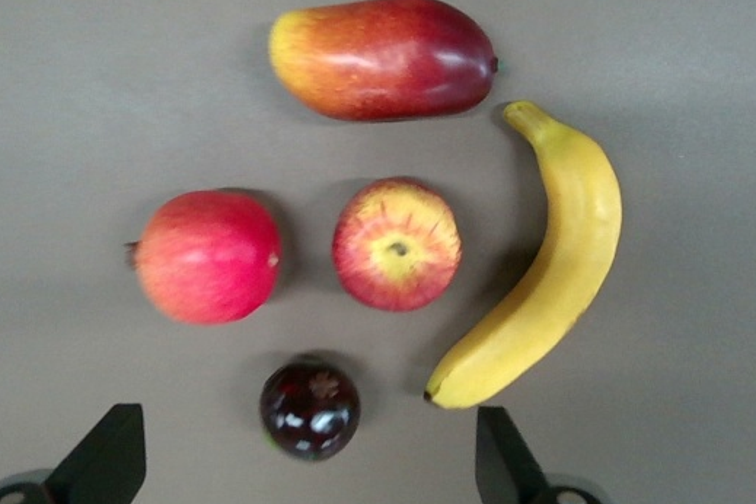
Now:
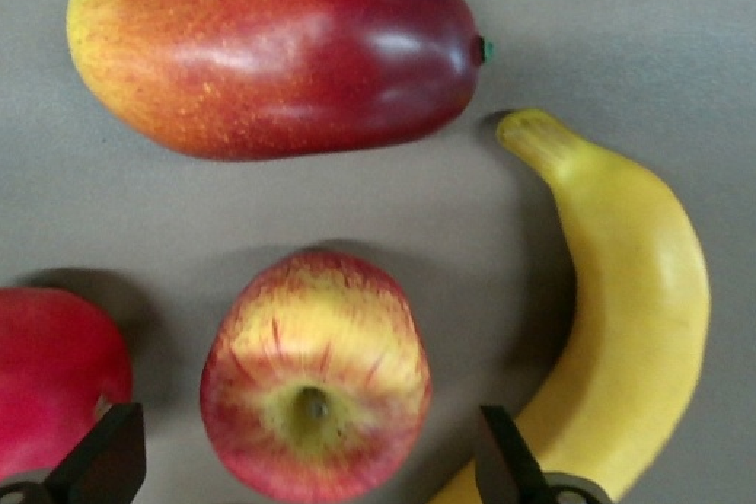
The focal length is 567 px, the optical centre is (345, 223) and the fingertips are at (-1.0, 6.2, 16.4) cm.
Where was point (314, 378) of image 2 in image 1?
[402, 232]
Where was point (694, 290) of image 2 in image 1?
[612, 204]
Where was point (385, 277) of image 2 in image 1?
[435, 192]
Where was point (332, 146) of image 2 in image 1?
[414, 112]
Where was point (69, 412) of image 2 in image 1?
[258, 257]
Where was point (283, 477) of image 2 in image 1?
[380, 289]
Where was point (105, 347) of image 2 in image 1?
[271, 228]
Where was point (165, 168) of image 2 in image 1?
[306, 126]
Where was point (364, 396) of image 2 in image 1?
[428, 243]
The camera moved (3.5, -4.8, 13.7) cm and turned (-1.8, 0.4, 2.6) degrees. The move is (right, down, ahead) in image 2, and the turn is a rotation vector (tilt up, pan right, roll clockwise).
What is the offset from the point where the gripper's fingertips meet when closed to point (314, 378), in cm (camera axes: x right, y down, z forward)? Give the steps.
Same point in image 1: (402, 232)
Lens distortion: small
Without the rotation = (402, 232) rotated by (1.8, -0.4, -2.6) degrees = (398, 212)
Shift in y = 212 - 378 = -166 px
Pixels from centre = 212 - 223 = -11 px
Depth = (focal length × move down - pixels from centre × move ahead) / shift = (567 × (-4.8) - (-11) × 13.7) / (-166) = (-2721.6 - (-150.7)) / (-166) = -2570.9 / (-166) = 15.5 cm
Right of the camera = (x - centre x) × depth / focal length = (314 - 345) × 15.5 / 567 = -0.8 cm
Down from the camera = (y - centre y) × depth / focal length = (378 - 223) × 15.5 / 567 = 4.2 cm
From the fingertips = (right, down, depth) - fingertips = (-0.8, 4.2, 15.5) - (-1.0, 6.2, 16.4) = (0.2, -2.0, -0.9) cm
Would the fingertips close on that exact spot? no
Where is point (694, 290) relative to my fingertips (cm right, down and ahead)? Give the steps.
Same point in image 1: (612, 204)
Lens distortion: small
Without the rotation = (612, 204) rotated by (1.8, -0.4, -2.6) degrees = (606, 174)
Shift in y = 174 - 290 = -116 px
Pixels from centre = 174 - 223 = -49 px
Depth = (focal length × move down - pixels from centre × move ahead) / shift = (567 × (-4.8) - (-49) × 13.7) / (-116) = (-2721.6 - (-671.3)) / (-116) = -2050.3 / (-116) = 17.7 cm
Right of the camera = (x - centre x) × depth / focal length = (694 - 345) × 17.7 / 567 = 10.9 cm
Down from the camera = (y - centre y) × depth / focal length = (290 - 223) × 17.7 / 567 = 2.1 cm
From the fingertips = (right, down, depth) - fingertips = (10.9, 2.1, 17.7) - (-1.0, 6.2, 16.4) = (11.9, -4.1, 1.3) cm
Would the fingertips close on that exact spot? no
